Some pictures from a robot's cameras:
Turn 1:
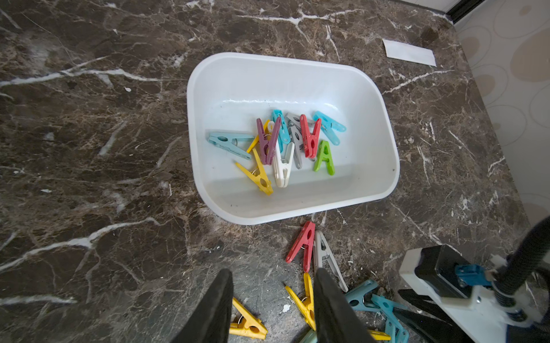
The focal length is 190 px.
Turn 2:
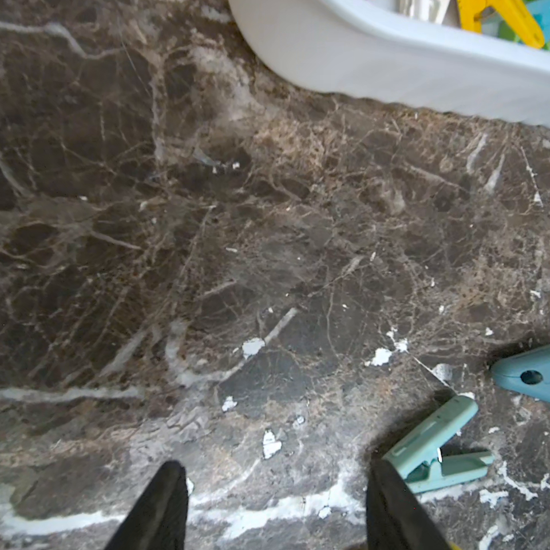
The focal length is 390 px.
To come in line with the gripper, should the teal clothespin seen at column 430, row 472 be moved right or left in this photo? left
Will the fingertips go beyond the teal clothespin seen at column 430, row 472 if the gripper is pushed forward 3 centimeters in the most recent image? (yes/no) no
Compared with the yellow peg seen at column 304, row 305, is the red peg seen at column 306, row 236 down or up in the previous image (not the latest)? up
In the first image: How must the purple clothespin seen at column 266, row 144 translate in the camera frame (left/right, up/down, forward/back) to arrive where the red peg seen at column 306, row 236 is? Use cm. right by 5.0 centimeters, down by 10.6 centimeters and forward by 0.9 centimeters
